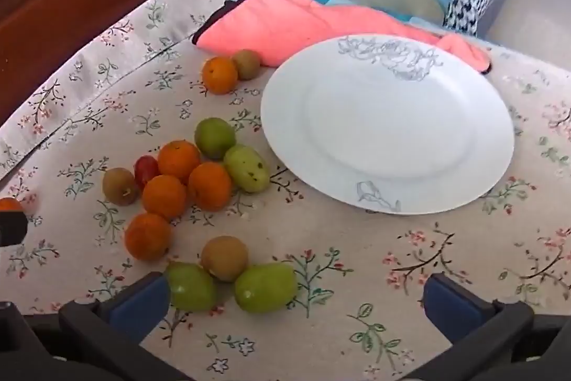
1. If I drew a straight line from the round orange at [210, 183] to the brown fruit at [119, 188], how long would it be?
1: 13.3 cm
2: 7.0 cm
2: 7.0 cm
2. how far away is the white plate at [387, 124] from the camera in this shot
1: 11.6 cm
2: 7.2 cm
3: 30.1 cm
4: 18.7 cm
3: 30.1 cm
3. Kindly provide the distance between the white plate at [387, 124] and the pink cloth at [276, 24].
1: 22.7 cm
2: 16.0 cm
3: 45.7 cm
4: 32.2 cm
2: 16.0 cm
